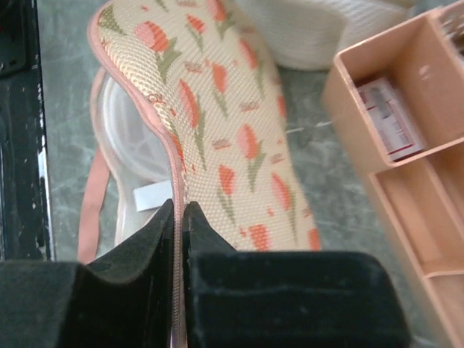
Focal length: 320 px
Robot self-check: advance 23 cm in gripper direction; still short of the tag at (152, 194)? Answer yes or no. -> No.
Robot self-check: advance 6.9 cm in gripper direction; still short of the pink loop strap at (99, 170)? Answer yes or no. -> Yes.
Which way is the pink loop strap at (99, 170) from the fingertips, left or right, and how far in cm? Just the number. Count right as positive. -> -9.6
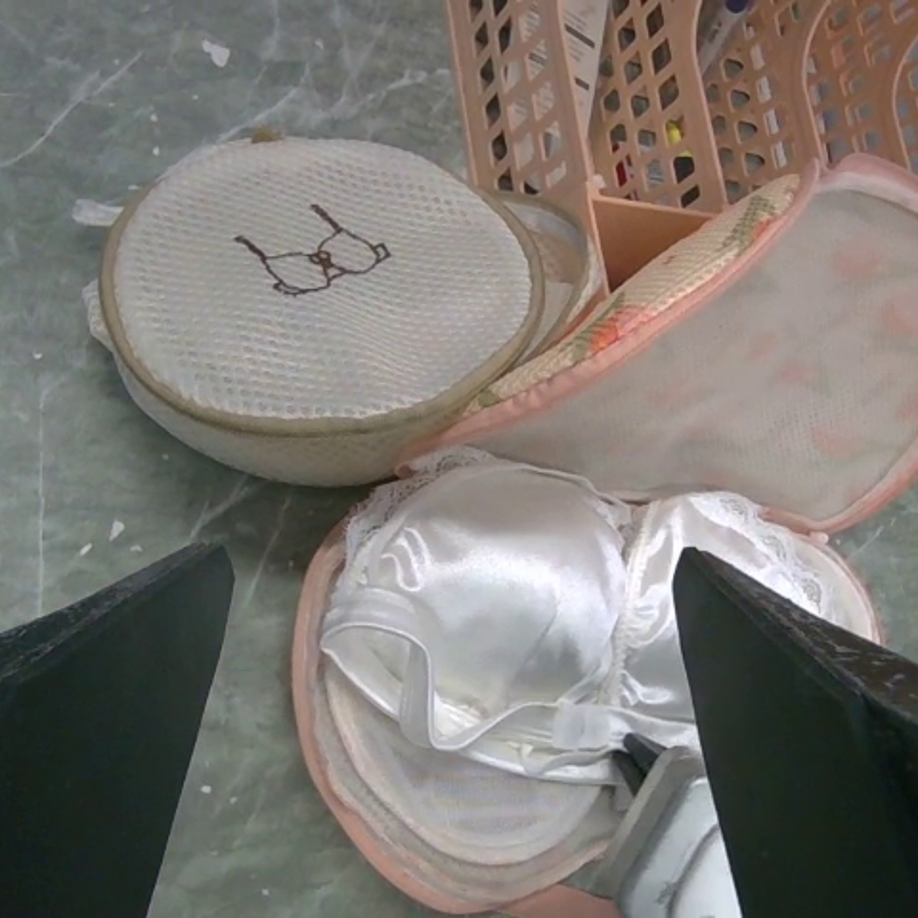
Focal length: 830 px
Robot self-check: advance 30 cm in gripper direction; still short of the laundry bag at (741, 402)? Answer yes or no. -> No.
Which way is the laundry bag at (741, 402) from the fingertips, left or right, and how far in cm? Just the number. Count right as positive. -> 12.9
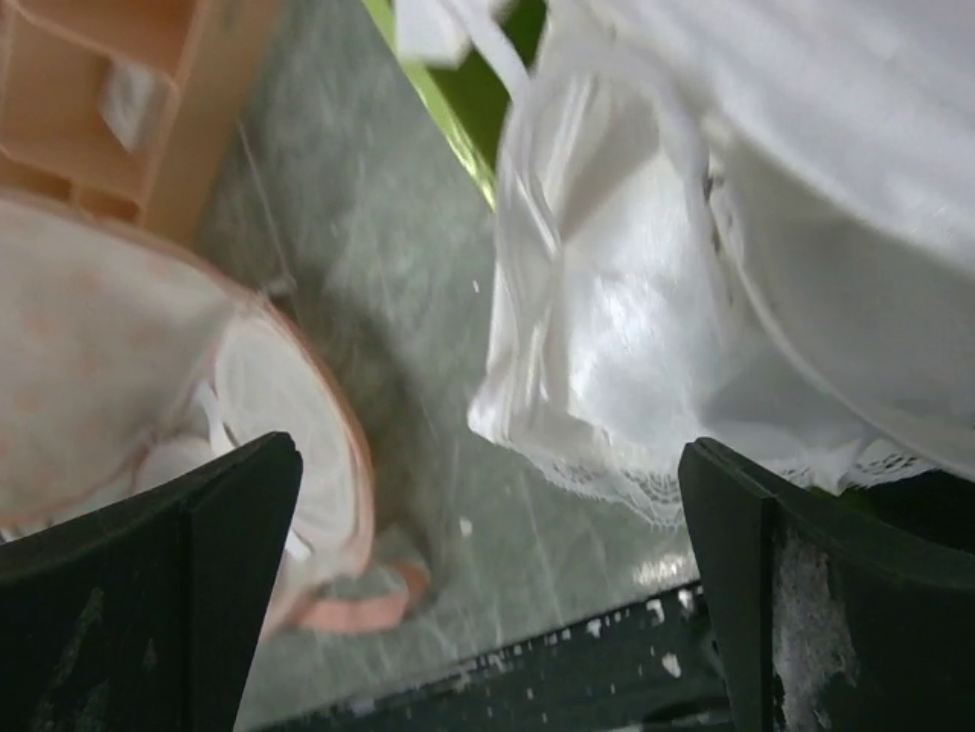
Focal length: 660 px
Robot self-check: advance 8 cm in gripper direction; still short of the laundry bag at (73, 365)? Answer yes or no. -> Yes.
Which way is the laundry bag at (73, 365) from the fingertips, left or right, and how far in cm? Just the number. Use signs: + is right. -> -27.5
